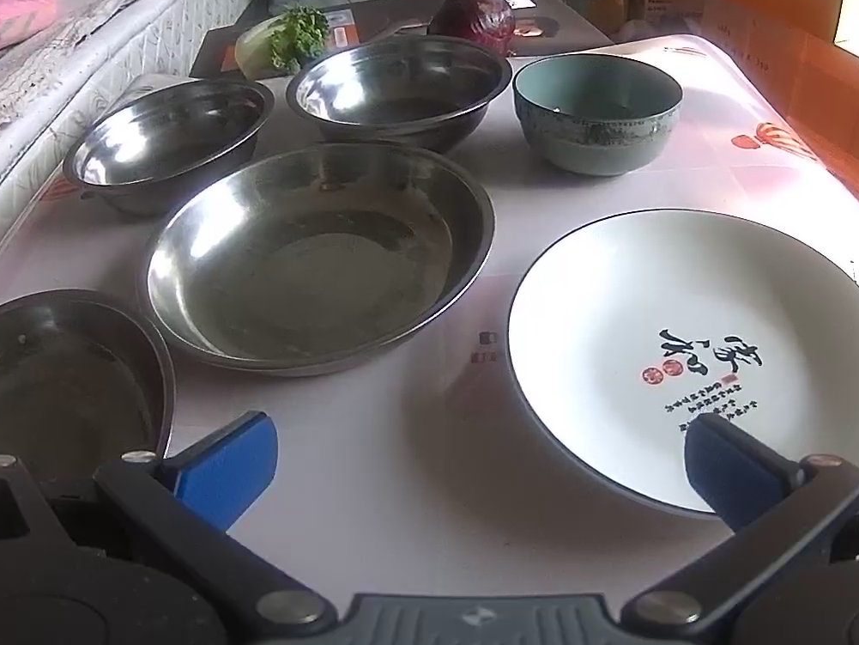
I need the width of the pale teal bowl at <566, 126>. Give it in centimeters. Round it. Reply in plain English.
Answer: The width of the pale teal bowl at <566, 126> is 10 cm.
